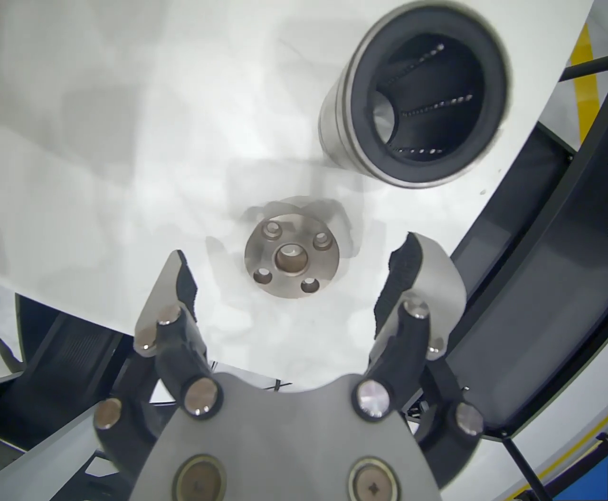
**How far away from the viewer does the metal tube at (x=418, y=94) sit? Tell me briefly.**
Looks like 0.092 meters.

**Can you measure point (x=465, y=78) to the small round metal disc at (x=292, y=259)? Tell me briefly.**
I'd say 0.104 meters.

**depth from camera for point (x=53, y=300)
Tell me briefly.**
Roughly 0.179 meters from the viewpoint.

